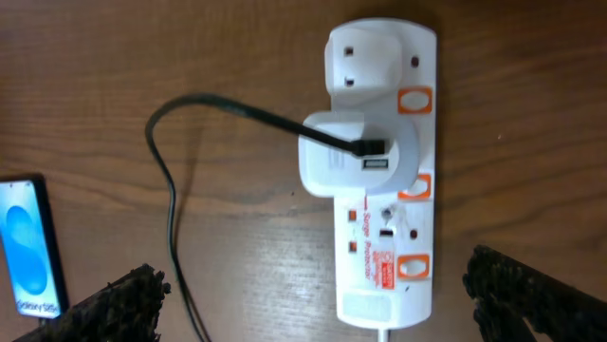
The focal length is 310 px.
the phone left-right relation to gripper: left
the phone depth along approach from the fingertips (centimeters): 20.4
